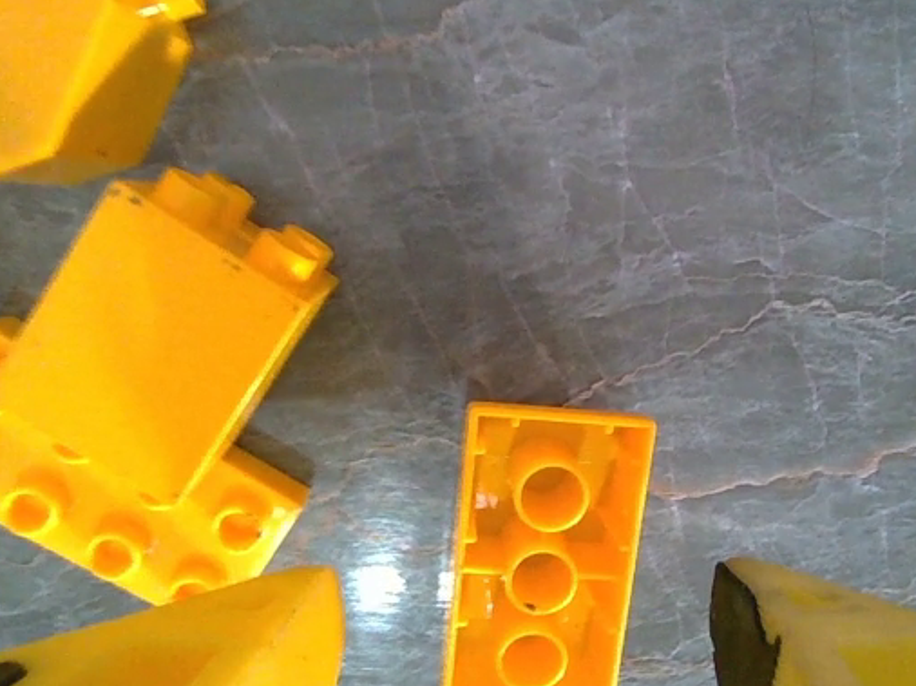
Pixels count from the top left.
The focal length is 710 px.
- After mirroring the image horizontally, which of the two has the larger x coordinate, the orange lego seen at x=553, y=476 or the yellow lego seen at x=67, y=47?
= the yellow lego
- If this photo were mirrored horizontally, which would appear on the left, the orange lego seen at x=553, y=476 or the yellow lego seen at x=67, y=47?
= the orange lego
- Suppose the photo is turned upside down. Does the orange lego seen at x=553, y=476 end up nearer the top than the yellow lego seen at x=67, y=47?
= yes
